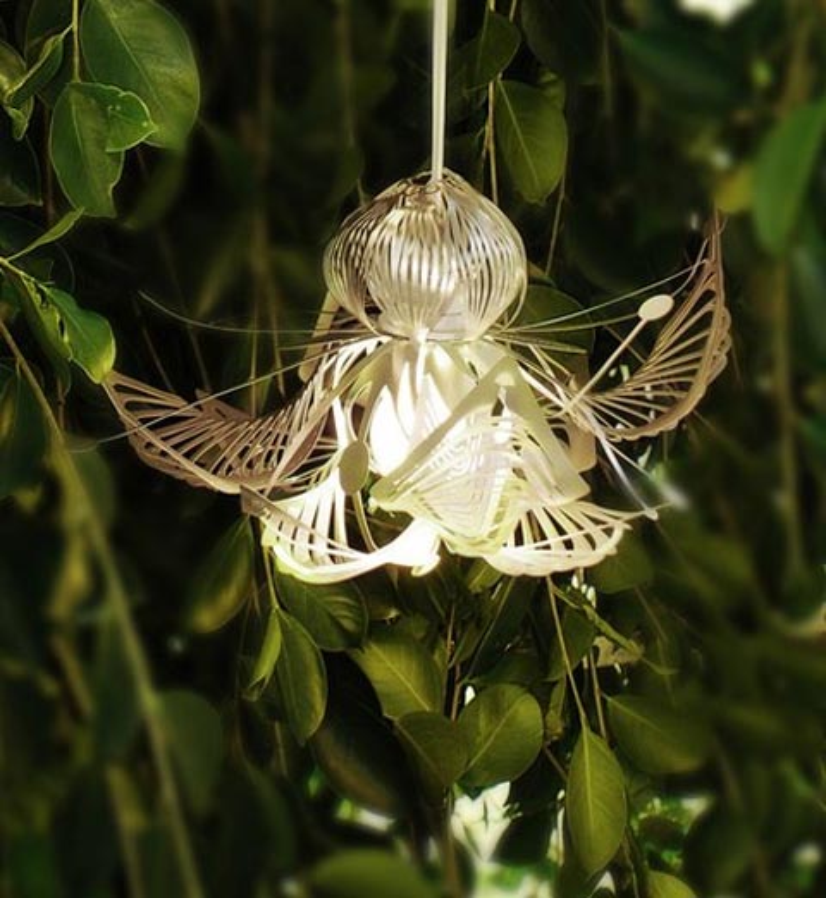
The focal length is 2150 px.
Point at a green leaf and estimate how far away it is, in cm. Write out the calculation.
Pixel: (594, 802)
Edges: (589, 730), (596, 871)
Span in the image = sqrt((596 - 589)**2 + (871 - 730)**2) = 141 px
True span ~ 7.2 cm
Distance = focal length * true span / span in the image = 2150 * 7.2 / 141 = 109.8 cm
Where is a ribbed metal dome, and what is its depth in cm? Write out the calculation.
Pixel: (427, 260)
Edges: (324, 262), (525, 260)
Span in the image = sqrt((525 - 324)**2 + (262 - 260)**2) = 201 px
True span ~ 8.5 cm
Distance = focal length * true span / span in the image = 2150 * 8.5 / 201 = 90.9 cm
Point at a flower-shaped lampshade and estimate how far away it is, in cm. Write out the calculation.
Pixel: (443, 405)
Edges: (148, 461), (727, 343)
Span in the image = sqrt((727 - 148)**2 + (461 - 343)**2) = 591 px
True span ~ 25.0 cm
Distance = focal length * true span / span in the image = 2150 * 25.0 / 591 = 90.9 cm
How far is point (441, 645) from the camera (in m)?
1.15
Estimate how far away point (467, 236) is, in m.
0.91
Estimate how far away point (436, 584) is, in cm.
111.3
